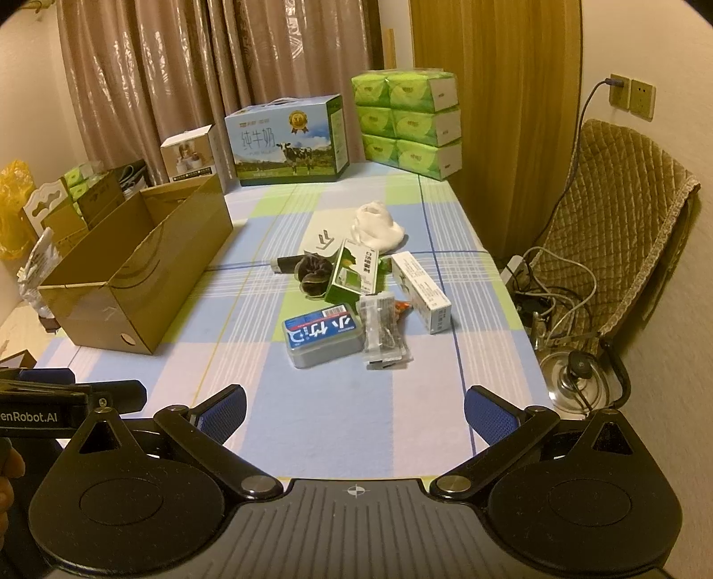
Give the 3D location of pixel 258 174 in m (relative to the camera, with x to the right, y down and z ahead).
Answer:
(-0.250, -0.347, 0.790)

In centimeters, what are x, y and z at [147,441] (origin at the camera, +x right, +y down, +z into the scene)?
(-5.7, 3.6, 7.3)

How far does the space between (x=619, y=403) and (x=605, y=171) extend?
56.2 cm

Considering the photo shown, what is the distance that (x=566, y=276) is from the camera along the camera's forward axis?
825 mm

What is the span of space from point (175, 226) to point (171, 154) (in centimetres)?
39.7

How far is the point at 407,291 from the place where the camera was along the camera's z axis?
430mm

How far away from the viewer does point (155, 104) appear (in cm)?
130.2

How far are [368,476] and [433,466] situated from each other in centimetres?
5.9

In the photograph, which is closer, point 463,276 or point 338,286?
point 338,286

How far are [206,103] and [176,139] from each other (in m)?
0.993

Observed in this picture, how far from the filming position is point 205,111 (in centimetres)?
139.5

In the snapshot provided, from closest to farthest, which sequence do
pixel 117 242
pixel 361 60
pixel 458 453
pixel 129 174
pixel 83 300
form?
1. pixel 458 453
2. pixel 83 300
3. pixel 117 242
4. pixel 361 60
5. pixel 129 174

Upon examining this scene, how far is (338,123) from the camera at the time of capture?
2.321 feet

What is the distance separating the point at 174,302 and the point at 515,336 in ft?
1.579

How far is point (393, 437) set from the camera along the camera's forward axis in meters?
0.297

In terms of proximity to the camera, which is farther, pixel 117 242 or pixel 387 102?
pixel 387 102

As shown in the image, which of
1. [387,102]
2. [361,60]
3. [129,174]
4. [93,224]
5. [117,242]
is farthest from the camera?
[129,174]

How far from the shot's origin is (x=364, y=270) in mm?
444

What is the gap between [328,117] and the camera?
65.7 centimetres

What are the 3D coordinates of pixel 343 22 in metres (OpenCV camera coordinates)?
(-0.057, -1.359, 1.145)

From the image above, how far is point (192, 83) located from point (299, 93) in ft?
1.900

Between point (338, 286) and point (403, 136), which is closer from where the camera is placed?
point (338, 286)

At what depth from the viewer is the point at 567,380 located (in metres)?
0.465
